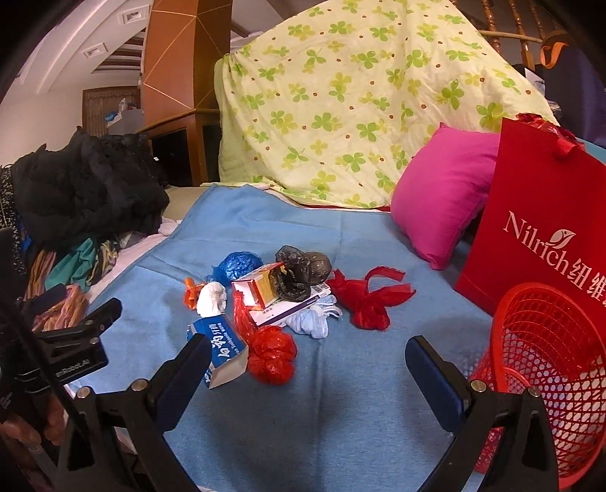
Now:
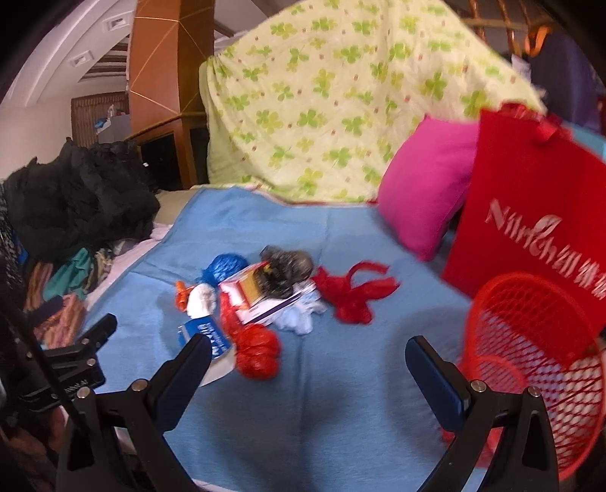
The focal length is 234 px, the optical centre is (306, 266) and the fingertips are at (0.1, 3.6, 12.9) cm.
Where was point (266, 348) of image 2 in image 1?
[282, 352]
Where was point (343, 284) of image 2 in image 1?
[360, 288]
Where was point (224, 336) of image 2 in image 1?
[236, 337]
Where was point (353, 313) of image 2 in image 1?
[370, 318]
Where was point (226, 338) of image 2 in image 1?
[239, 340]
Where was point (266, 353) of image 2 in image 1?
[282, 357]
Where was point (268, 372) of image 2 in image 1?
[284, 377]
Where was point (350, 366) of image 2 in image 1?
[367, 373]
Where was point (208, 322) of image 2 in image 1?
[219, 322]
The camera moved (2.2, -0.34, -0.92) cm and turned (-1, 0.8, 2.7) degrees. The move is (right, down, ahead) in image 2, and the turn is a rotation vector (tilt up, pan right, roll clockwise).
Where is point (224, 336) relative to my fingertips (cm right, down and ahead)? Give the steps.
Match in image 1: (236, 337)
Lens distortion: too large to triangulate
Depth ≈ 28.2 cm
Right of the camera ≈ -10.8 cm
Down from the camera ≈ 9.1 cm
Offset = (right, down, depth) - fingertips = (-10.8, 9.1, 28.2) - (0.1, 3.6, 12.9) = (-10.9, 5.5, 15.3) cm
Between the fingers? no
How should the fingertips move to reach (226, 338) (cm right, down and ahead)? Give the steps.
Match in image 1: (239, 340)
Lens distortion: too large to triangulate
Depth ≈ 27.8 cm
Right of the camera ≈ -10.3 cm
Down from the camera ≈ 9.3 cm
Offset = (right, down, depth) - fingertips = (-10.3, 9.3, 27.8) - (0.1, 3.6, 12.9) = (-10.4, 5.7, 14.9) cm
Between the fingers? no
